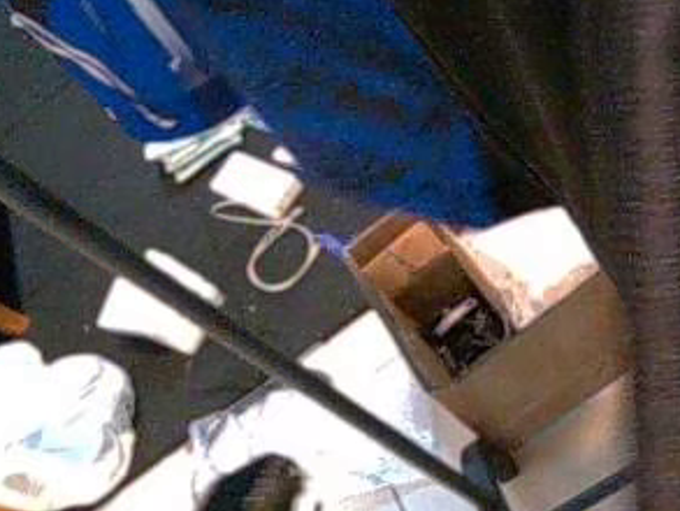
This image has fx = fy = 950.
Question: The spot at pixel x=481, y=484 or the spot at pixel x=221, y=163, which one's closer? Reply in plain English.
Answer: It's the spot at pixel x=481, y=484.

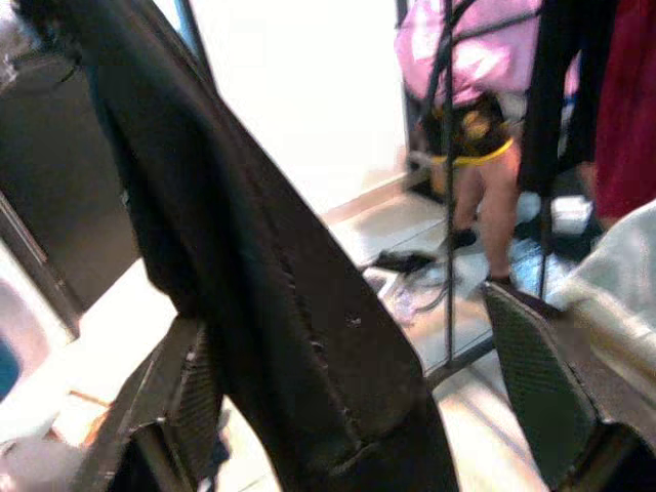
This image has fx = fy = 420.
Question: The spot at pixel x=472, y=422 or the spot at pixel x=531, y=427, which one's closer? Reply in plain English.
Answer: It's the spot at pixel x=531, y=427.

